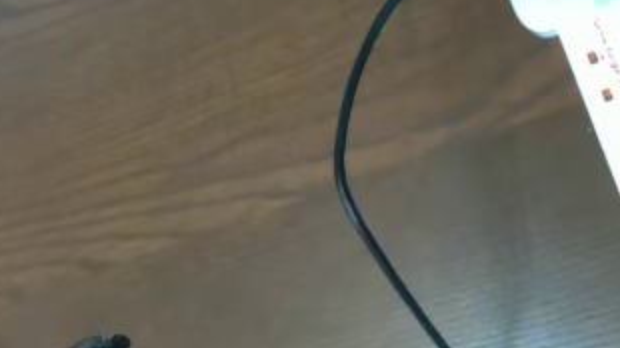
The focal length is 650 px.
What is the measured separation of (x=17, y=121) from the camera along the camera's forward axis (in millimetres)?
580

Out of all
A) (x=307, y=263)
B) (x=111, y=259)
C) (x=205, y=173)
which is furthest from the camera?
(x=111, y=259)

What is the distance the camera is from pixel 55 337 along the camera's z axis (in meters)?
0.566

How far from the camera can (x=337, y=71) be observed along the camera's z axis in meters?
0.439

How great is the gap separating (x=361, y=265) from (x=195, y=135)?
0.158 meters

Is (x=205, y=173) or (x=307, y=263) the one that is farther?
(x=205, y=173)

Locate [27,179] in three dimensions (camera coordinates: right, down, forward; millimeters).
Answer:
(-225, 2, 576)

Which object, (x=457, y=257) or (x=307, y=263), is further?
(x=307, y=263)

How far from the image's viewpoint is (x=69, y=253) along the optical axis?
557mm

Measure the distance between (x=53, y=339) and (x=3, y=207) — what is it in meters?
0.117

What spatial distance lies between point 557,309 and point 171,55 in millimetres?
328

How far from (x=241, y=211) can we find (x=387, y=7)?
0.588 feet

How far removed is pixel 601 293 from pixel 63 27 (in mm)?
453

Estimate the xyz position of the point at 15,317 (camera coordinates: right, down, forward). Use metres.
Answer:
(-0.235, 0.115, 0.587)

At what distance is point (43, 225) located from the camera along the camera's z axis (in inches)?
22.40

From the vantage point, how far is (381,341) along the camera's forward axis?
1.419 ft

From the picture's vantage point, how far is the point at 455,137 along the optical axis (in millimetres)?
402

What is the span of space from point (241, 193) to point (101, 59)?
16.3cm

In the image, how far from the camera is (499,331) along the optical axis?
1.295ft

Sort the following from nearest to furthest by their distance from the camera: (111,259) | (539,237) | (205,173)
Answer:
(539,237)
(205,173)
(111,259)

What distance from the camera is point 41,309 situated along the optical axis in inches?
22.57

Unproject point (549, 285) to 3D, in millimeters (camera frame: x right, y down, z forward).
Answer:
(144, 68, 378)

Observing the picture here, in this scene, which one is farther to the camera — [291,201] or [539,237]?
[291,201]
